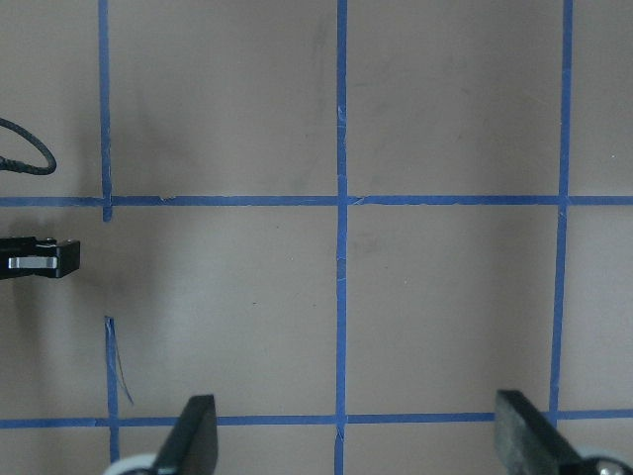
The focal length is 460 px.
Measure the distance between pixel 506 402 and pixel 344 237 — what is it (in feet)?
1.174

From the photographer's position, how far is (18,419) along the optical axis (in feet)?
1.610

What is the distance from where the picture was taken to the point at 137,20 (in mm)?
464

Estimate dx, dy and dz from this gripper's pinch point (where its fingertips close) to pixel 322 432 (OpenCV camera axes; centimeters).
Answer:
(-1.0, 16.0, 34.6)

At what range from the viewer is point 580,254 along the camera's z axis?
0.500 metres

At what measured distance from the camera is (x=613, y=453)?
520mm

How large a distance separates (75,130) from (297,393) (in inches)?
14.30

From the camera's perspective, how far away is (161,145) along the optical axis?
47.5 cm

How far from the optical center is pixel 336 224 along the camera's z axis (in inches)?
19.23

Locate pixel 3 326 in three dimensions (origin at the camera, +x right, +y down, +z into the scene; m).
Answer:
(-0.339, 0.098, 0.483)

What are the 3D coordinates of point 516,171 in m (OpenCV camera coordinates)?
(0.209, -0.067, 0.491)

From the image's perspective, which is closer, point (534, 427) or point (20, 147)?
point (534, 427)

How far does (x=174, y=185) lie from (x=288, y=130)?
0.132 m

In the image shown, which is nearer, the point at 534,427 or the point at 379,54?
the point at 534,427

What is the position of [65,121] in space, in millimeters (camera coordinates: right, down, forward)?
(-264, -117, 469)

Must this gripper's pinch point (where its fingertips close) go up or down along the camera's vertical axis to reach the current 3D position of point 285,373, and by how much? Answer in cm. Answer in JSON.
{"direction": "down", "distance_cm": 9.2}

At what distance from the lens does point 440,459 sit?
51.3 cm

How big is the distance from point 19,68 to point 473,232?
502 mm

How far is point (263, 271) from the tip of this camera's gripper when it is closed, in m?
0.339

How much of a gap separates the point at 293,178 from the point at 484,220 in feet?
0.690

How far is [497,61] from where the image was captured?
18.93 inches

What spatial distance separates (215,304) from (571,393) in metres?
0.409

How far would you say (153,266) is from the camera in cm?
48.4

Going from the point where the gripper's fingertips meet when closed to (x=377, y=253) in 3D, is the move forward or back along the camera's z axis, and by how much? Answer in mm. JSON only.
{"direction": "forward", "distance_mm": 333}
